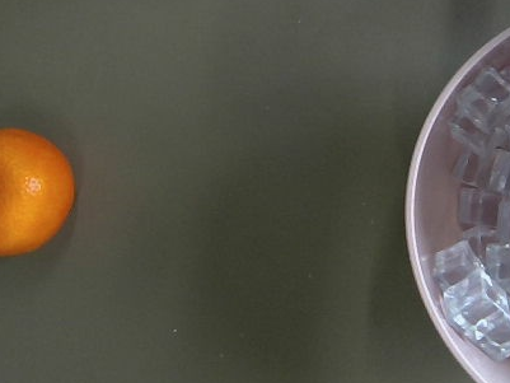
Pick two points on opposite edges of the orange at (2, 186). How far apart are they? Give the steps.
True size ≈ 7.1 cm
Edge pixels: (2, 129), (2, 256)
Size in pixels = 256 - 129 = 127 px
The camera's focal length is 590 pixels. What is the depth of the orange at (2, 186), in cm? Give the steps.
Distance from the camera = focal length × true size / size in pixels = 590 × 7.1 / 127 = 33.0 cm
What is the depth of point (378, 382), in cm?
34.8
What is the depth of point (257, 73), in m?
0.37
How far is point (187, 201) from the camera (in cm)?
36.4
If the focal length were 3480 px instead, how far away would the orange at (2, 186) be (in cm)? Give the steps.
Distance from the camera = focal length × true size / size in pixels = 3480 × 7.1 / 127 = 194.6 cm
